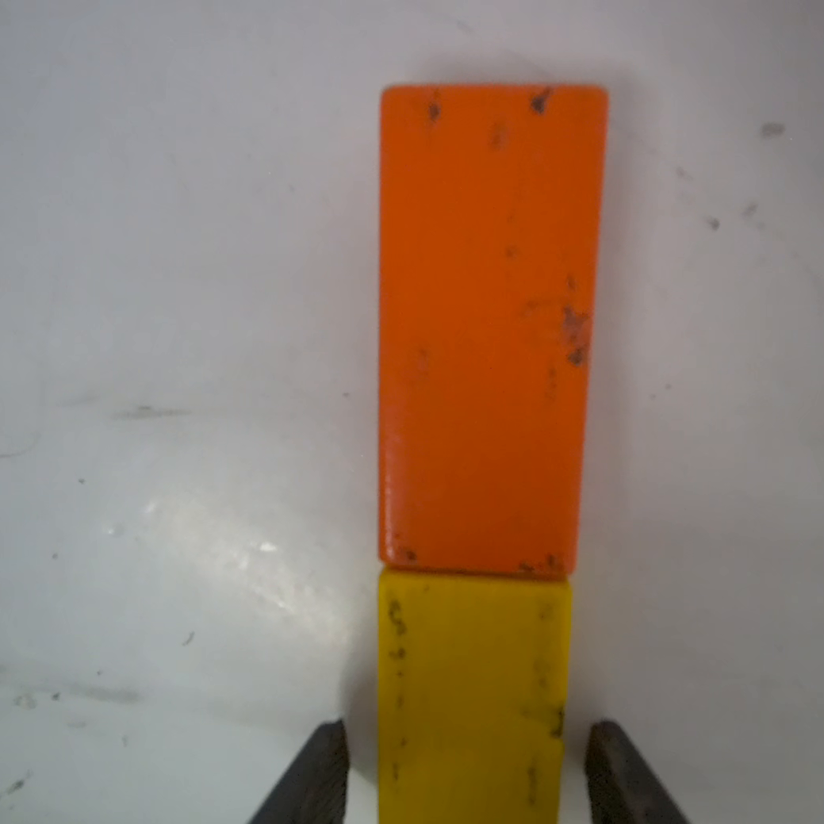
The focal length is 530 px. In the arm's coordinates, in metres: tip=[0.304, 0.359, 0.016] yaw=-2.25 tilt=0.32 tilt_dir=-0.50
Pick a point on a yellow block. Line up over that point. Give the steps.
Yellow block: at (473, 636)
Spot straight below the gripper: (465, 760)
Error right in the image ≈ 0.002 m
Error up in the image ≈ 0.028 m
Image right, in the arm's axes = (cos(yaw), sin(yaw)) = (cos(-2.25), sin(-2.25)) = (-0.628, -0.778)
Image up, in the arm's axes = (-sin(yaw), cos(yaw)) = (0.778, -0.628)
Move = error right × image right + error up × image up = 0.002 × (-0.628, -0.778) + 0.028 × (0.778, -0.628) = (0.021, -0.019) m
New position = tip + move = (0.304, 0.359) + (0.021, -0.019) = (0.325, 0.340) m
Distance to move = √(0.021² + (-0.019)²) = 0.028 m
Lined up before the move (within 0.02 m)? 0.028 ≥ 0.02, so no
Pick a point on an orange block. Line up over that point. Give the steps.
Orange block: at (488, 153)
Spot straight below the gripper: (465, 760)
Error right in the image ≈ 0.003 m
Error up in the image ≈ 0.089 m
Image right, in the arm's axes = (cos(yaw), sin(yaw)) = (cos(-2.25), sin(-2.25)) = (-0.628, -0.778)
Image up, in the arm's axes = (-sin(yaw), cos(yaw)) = (0.778, -0.628)
Move = error right × image right + error up × image up = 0.003 × (-0.628, -0.778) + 0.089 × (0.778, -0.628) = (0.067, -0.058) m
New position = tip + move = (0.304, 0.359) + (0.067, -0.058) = (0.371, 0.301) m
Distance to move = √(0.067² + (-0.058)²) = 0.089 m
Lined up before the move (within 0.02 m)? 0.089 ≥ 0.02, so no
